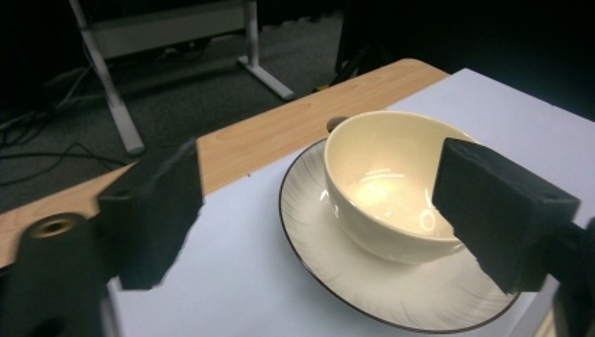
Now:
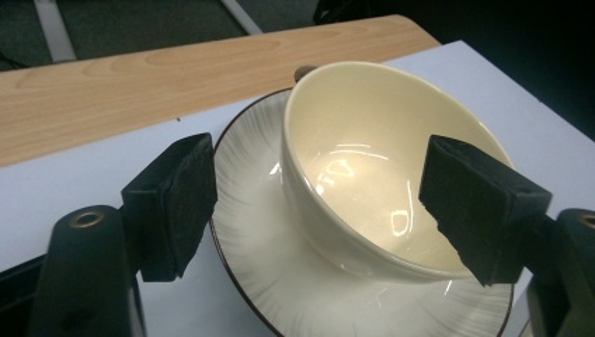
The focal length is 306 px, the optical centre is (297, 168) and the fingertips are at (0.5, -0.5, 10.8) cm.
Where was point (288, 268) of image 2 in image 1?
[347, 264]
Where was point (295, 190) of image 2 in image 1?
[340, 203]
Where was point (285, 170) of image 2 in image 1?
[331, 192]
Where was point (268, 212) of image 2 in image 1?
[324, 229]
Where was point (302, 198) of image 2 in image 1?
[345, 207]
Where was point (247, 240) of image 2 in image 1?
[314, 249]
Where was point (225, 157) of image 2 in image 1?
[288, 195]
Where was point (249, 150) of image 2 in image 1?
[303, 188]
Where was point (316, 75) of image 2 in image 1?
[342, 127]
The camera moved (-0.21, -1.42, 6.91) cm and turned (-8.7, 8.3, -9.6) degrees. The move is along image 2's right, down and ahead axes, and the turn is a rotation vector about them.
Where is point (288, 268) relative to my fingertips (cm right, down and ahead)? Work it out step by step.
In image 1: (347, 264)
Lens distortion: small
Without the rotation = (347, 264) rotated by (8.7, -8.3, 9.6) degrees = (289, 217)
Shift in y = 217 - 268 = -51 px
Pixels from centre = 217 - 168 = 49 px
Depth = (focal length · move down - pixels from centre · move ahead) / shift = (306 · (-1.42) - 49 · 6.91) / (-51) = (-434.52 - 338.59) / (-51) = -773.11 / (-51) = 15.2 cm
Right of the camera = (x - centre x) · depth / focal length = (288 - 297) · 15.2 / 306 = -0.4 cm
Down from the camera = (y - centre y) · depth / focal length = (268 - 168) · 15.2 / 306 = 5.0 cm
From the fingertips = (right, down, depth) - fingertips = (-0.4, 5.0, 15.2) - (0.5, -0.5, 10.8) = (-0.9, 5.5, 4.4) cm
Between the fingers? no
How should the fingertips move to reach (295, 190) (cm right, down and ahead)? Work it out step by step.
In image 1: (340, 203)
Lens distortion: small
Without the rotation = (340, 203) rotated by (8.7, -8.3, 9.6) degrees = (293, 159)
Shift in y = 159 - 190 = -31 px
Pixels from centre = 159 - 168 = -9 px
Depth = (focal length · move down - pixels from centre · move ahead) / shift = (306 · (-1.42) - (-9) · 6.91) / (-31) = (-434.52 - (-62.19)) / (-31) = -372.33 / (-31) = 12.0 cm
Right of the camera = (x - centre x) · depth / focal length = (295 - 297) · 12.0 / 306 = -0.1 cm
Down from the camera = (y - centre y) · depth / focal length = (190 - 168) · 12.0 / 306 = 0.9 cm
From the fingertips = (right, down, depth) - fingertips = (-0.1, 0.9, 12.0) - (0.5, -0.5, 10.8) = (-0.6, 1.4, 1.2) cm
Between the fingers? maybe
